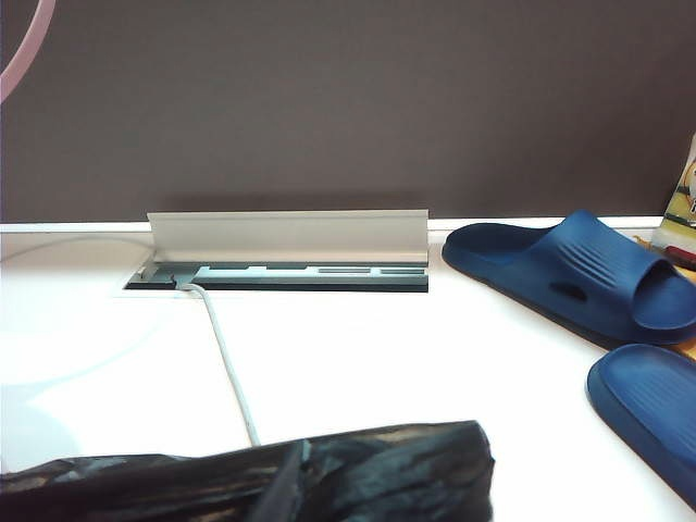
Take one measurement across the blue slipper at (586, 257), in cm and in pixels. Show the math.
True span ~ 10.1 cm
Endpoints: (555, 318), (603, 225)
Span in pixels = sqrt((603 - 555)**2 + (318 - 225)**2) = 105 px
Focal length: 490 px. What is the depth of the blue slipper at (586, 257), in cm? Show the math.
Depth = focal length * true span / span in pixels = 490 * 10.1 / 105 = 47.1 cm
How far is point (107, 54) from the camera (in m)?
0.581
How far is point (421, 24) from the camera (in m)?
0.520
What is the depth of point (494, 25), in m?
0.512
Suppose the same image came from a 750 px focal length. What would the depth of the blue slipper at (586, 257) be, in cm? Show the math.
Depth = focal length * true span / span in pixels = 750 * 10.1 / 105 = 72.1 cm
